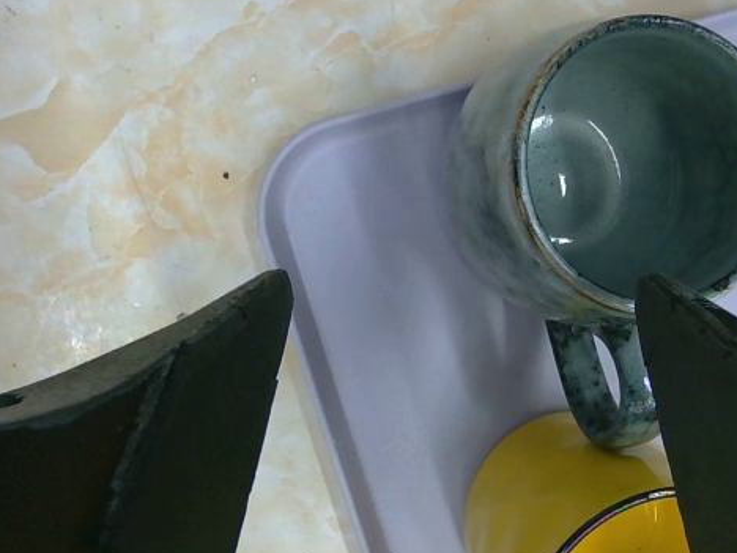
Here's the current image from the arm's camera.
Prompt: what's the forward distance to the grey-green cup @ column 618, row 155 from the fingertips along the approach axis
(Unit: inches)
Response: 3.5 in.

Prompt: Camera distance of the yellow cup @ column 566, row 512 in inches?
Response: 6.5 in.

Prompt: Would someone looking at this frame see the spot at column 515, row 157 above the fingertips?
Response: Yes.

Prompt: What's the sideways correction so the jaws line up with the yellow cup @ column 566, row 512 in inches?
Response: 1.1 in to the right.

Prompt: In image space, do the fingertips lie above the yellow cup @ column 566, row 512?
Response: Yes.

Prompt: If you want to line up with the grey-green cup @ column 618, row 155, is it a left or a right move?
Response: Right.

